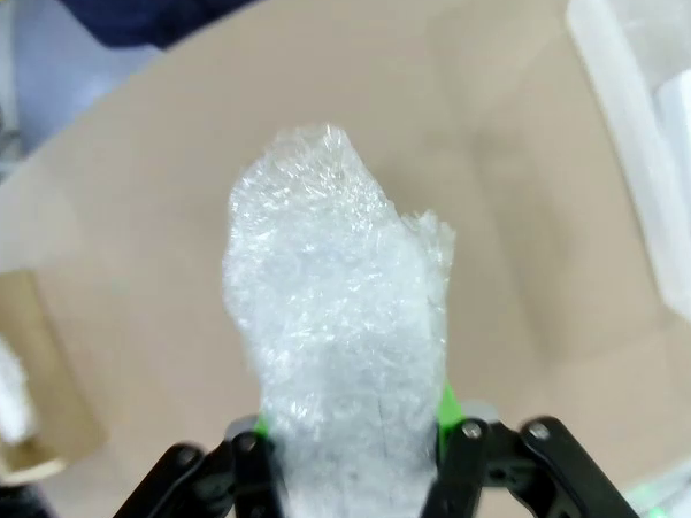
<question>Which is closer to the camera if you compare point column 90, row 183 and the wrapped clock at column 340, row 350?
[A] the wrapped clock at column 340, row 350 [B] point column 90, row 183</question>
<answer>A</answer>
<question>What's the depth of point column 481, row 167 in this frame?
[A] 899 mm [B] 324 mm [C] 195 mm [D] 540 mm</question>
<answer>B</answer>
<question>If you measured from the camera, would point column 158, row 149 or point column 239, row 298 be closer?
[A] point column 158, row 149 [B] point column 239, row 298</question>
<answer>B</answer>
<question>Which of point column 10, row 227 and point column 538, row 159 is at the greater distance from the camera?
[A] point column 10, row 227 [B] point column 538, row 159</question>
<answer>A</answer>
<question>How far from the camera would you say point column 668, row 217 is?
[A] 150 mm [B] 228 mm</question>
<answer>B</answer>
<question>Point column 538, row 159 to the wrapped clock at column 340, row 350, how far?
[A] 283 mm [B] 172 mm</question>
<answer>A</answer>
